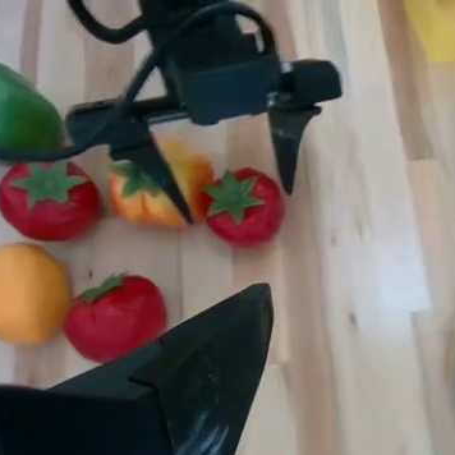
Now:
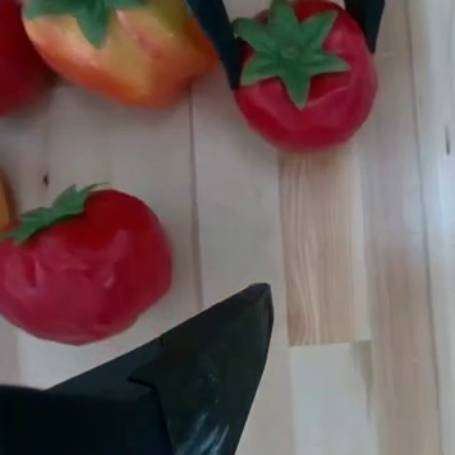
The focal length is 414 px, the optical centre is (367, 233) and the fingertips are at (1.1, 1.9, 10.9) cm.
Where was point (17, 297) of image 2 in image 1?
[83, 332]
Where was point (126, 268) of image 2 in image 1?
[141, 316]
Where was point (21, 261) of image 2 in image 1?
[88, 312]
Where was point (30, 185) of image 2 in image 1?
[80, 278]
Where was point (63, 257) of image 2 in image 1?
[109, 309]
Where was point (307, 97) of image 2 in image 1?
[242, 219]
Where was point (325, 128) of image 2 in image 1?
[255, 234]
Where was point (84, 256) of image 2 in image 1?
[121, 308]
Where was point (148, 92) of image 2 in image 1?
[157, 222]
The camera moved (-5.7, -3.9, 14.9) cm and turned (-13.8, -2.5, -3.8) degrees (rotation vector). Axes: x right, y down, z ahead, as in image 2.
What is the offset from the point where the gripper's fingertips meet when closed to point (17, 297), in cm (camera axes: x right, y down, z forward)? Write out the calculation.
In image 1: (83, 332)
Lens distortion: small
With the camera's turn undone = (83, 332) rotated by (13.8, 2.5, 3.8) degrees = (112, 212)
Disparity in x = 112 - 17 = 95 px
Pixels from centre = 112 - 367 = -255 px
Depth = (focal length * move right - pixels from centre * move ahead) / disparity = (414 * (-5.7) - (-255) * 14.9) / 95 = (-2359.8 - (-3799.5)) / 95 = 1439.7 / 95 = 15.2 cm
Right of the camera ~ -13.0 cm
Down from the camera ~ 2.4 cm
Offset = (right, down, depth) - fingertips = (-13.0, 2.4, 15.2) - (1.1, 1.9, 10.9) = (-14.1, 0.5, 4.3) cm
Is that point where the fingertips would close? no
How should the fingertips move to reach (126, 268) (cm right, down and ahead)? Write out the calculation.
In image 1: (141, 316)
Lens distortion: small
With the camera's turn undone = (141, 316) rotated by (13.8, 2.5, 3.8) degrees = (165, 201)
Disparity in y = 201 - 268 = -67 px
Pixels from centre = 201 - 233 = -32 px
Depth = (focal length * move down - pixels from centre * move ahead) / disparity = (414 * (-3.9) - (-32) * 14.9) / (-67) = (-1614.6 - (-476.8)) / (-67) = -1137.8 / (-67) = 17.0 cm
Right of the camera = (x - centre x) * depth / focal length = (126 - 367) * 17.0 / 414 = -9.9 cm
Down from the camera = (y - centre y) * depth / focal length = (268 - 233) * 17.0 / 414 = 1.4 cm
Offset = (right, down, depth) - fingertips = (-9.9, 1.4, 17.0) - (1.1, 1.9, 10.9) = (-11.0, -0.5, 6.1) cm
Is that point where the fingertips would close? no
